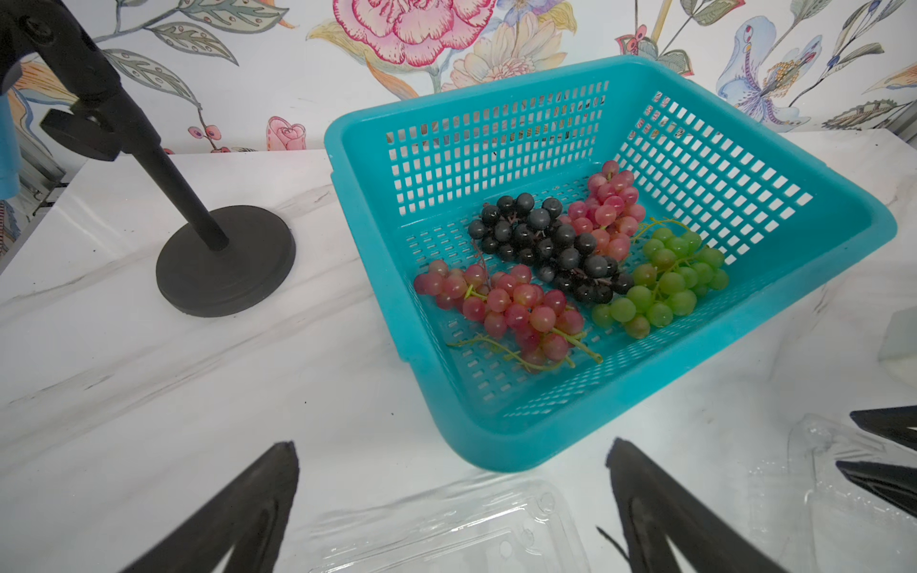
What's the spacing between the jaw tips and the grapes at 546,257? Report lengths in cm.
20.9 centimeters
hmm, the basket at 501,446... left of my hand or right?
Right
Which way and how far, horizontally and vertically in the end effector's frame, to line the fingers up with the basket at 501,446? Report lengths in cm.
1.9 centimeters to the right; 3.0 centimeters down
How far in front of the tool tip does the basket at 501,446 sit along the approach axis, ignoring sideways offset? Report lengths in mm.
27 millimeters
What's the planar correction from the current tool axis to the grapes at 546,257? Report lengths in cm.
7.9 centimeters to the right; 2.1 centimeters down
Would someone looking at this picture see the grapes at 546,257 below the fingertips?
No
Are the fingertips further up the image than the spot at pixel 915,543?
Yes
